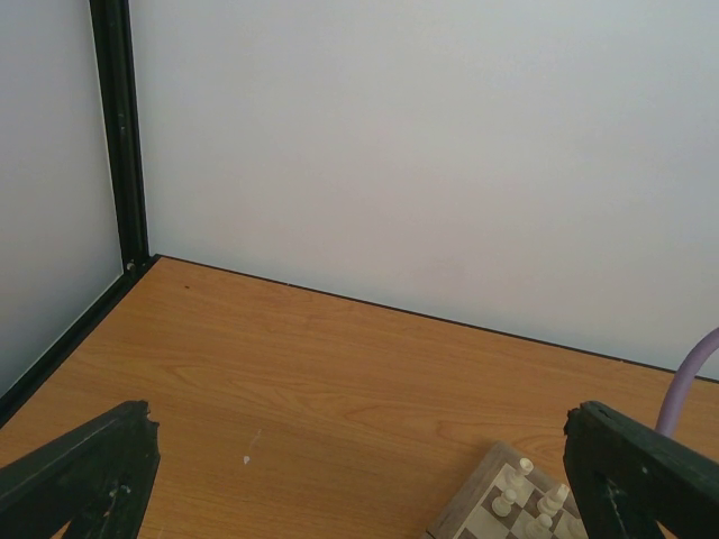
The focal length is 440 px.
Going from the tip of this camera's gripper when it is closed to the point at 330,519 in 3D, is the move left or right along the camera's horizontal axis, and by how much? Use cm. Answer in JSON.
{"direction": "left", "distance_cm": 2.4}

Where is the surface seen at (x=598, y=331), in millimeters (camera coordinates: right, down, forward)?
(376, 95, 677)

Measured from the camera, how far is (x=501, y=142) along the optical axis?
536 mm

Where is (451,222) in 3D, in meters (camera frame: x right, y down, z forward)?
(0.130, -0.066, 0.603)

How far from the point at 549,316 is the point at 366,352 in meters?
0.300

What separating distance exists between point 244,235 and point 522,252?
0.402m

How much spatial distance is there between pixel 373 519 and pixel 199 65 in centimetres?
53.3

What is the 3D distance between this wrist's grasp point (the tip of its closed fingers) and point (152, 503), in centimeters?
36.8

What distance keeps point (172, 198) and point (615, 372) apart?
0.697 m

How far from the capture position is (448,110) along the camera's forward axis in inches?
20.58

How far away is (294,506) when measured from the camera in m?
0.395

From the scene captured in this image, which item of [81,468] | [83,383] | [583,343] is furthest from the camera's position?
[583,343]

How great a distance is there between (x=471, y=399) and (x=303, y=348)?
8.62 inches

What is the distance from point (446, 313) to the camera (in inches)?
27.14

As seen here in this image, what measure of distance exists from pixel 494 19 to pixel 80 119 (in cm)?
48.3

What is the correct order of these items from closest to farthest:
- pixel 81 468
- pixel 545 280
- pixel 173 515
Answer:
pixel 81 468
pixel 173 515
pixel 545 280

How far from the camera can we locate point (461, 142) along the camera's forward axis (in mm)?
542

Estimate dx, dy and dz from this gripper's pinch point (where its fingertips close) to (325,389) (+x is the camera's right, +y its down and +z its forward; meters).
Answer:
(-0.037, 0.103, 0.419)

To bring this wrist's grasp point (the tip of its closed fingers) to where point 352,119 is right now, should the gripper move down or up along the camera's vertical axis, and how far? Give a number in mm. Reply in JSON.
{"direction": "up", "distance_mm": 221}

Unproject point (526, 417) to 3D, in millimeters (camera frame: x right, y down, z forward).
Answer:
(210, 180, 539)

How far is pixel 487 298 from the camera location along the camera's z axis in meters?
0.665

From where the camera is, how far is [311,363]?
54.3 cm

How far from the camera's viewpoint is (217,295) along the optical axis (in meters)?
0.611

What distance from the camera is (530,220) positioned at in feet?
1.932

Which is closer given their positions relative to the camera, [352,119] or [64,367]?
[64,367]

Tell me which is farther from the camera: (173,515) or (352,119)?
(352,119)

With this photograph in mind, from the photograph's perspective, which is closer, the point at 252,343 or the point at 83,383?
the point at 83,383
